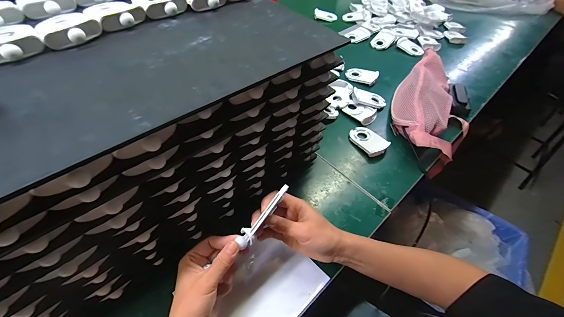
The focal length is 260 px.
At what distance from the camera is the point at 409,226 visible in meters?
1.029

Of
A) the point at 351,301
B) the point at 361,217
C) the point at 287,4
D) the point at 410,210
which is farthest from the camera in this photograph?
the point at 287,4

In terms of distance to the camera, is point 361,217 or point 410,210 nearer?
point 361,217

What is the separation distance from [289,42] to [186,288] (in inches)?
12.43

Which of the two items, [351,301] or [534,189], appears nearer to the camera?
[351,301]

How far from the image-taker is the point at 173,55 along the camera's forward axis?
290 millimetres

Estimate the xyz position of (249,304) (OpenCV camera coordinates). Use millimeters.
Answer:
(-45, 200, 355)

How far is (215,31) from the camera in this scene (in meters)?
0.331

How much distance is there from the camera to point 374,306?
51.8 cm

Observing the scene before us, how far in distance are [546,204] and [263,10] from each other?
5.382ft

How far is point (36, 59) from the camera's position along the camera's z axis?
0.277 meters

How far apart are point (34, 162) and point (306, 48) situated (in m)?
0.285

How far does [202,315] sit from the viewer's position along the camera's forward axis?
282 mm

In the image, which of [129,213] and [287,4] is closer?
[129,213]

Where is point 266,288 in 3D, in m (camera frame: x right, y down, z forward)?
(-0.022, 0.186, 0.370)

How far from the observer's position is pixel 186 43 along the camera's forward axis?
310 millimetres

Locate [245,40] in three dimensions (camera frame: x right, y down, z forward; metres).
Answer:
(-0.045, -0.146, 0.320)

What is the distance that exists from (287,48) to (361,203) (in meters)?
0.289

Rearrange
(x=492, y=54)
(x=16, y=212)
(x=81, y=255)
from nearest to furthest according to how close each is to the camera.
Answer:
(x=16, y=212) → (x=81, y=255) → (x=492, y=54)

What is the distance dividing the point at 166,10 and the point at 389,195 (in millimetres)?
459

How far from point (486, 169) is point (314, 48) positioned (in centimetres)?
149.6

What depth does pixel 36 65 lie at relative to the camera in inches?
10.57

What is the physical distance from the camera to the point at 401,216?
1.041 meters
